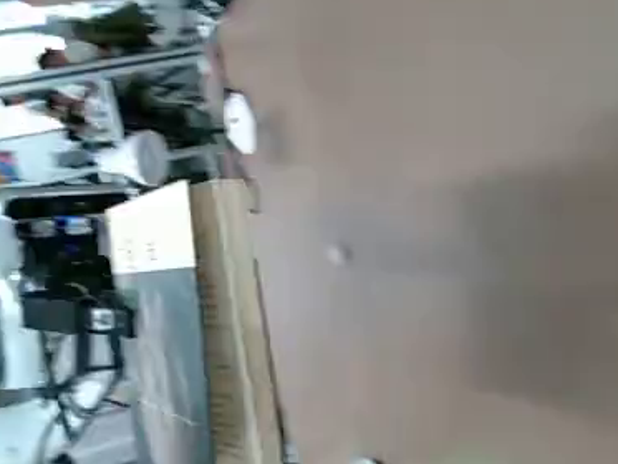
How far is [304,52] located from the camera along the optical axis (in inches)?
43.57

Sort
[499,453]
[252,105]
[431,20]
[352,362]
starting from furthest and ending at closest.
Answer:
[252,105] → [352,362] → [499,453] → [431,20]

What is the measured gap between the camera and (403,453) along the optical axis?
1.08m

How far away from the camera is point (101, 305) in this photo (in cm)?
45.9

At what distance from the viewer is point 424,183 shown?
832 millimetres

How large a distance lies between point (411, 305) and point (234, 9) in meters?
0.80

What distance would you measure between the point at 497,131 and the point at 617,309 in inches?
8.52

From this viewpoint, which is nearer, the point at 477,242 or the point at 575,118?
the point at 575,118

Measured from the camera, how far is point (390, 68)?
853mm

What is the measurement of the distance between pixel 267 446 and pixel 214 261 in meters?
0.09

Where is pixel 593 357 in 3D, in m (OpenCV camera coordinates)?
(0.273, 0.120, 0.609)

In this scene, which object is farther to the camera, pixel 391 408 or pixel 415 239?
pixel 391 408

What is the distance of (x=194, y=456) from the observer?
342 mm

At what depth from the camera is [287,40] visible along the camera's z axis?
1160mm

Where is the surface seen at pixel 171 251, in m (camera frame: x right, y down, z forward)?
(-0.075, 0.011, 0.349)

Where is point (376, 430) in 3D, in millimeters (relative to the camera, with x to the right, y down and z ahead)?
(126, 371, 1174)

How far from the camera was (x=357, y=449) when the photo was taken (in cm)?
130.1

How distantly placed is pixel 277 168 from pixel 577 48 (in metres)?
0.87

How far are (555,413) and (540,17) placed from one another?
0.40 m

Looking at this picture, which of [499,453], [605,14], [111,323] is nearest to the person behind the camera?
[111,323]

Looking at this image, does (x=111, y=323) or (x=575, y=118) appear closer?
(x=111, y=323)

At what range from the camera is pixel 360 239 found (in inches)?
41.46

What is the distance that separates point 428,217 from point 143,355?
511 mm
